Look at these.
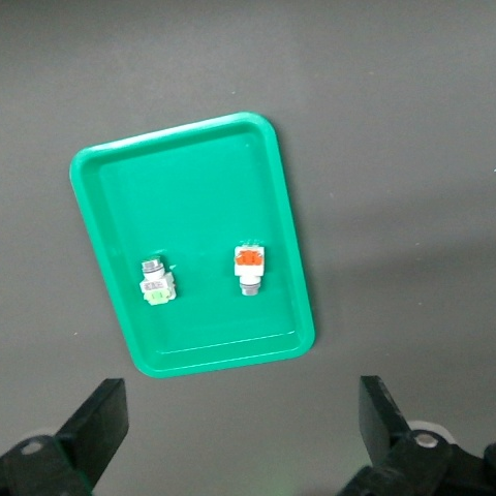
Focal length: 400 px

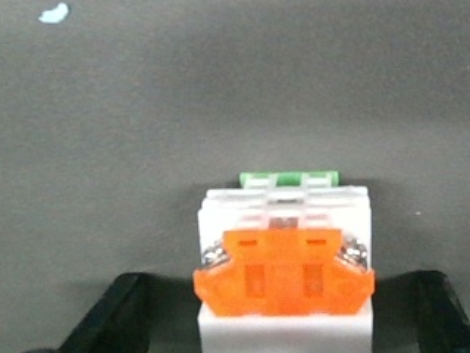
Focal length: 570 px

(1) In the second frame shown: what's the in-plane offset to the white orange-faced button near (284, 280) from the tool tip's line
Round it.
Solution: 0cm right; 3cm up.
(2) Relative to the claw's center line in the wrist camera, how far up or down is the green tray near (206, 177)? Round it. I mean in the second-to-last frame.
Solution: 13cm up.
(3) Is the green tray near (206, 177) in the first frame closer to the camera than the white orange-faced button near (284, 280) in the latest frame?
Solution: No.
